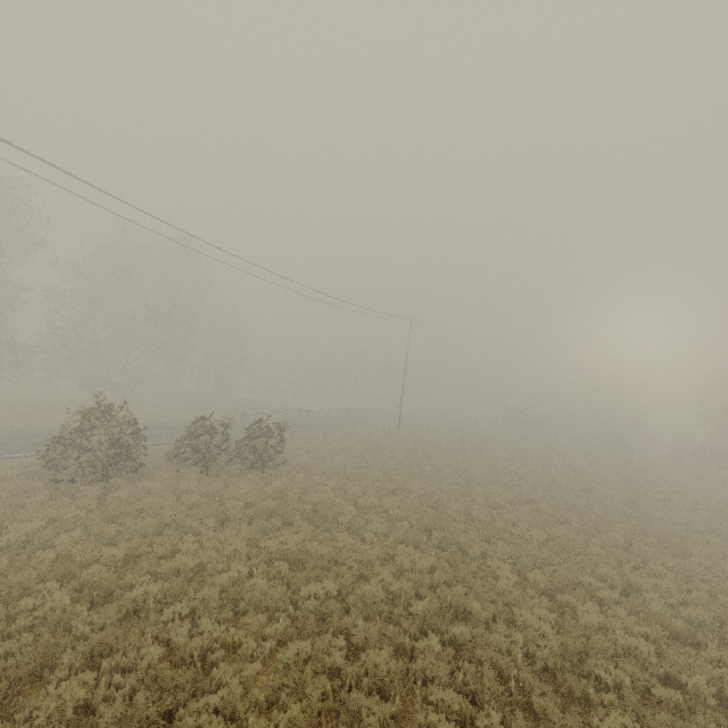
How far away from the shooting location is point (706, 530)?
16.4m

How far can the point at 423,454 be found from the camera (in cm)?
2678

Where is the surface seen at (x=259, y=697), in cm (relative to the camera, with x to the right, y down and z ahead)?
(-168, 539, 588)

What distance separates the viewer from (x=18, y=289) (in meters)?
30.9

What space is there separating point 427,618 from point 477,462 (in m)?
20.0

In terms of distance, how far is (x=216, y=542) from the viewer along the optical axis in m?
11.0

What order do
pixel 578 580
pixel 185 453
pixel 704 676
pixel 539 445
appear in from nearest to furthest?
pixel 704 676, pixel 578 580, pixel 185 453, pixel 539 445

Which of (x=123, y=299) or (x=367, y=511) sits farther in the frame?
(x=123, y=299)

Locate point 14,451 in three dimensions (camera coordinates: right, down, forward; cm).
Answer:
(-1649, 410, 1716)

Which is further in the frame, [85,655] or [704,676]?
[704,676]

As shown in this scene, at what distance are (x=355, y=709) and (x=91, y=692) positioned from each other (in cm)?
415

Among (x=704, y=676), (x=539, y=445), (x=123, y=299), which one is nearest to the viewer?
(x=704, y=676)

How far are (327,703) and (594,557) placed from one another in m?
10.5

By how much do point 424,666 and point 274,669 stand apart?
2.81m

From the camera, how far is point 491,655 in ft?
22.7

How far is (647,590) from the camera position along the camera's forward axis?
1045 cm

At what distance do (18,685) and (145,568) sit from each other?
343cm

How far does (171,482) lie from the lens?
1557 cm

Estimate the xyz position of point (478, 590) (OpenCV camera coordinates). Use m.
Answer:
(2.99, 5.93, 9.52)

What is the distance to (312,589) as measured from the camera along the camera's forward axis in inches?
338

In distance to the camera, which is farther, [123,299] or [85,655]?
[123,299]

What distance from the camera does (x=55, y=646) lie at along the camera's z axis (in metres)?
6.30
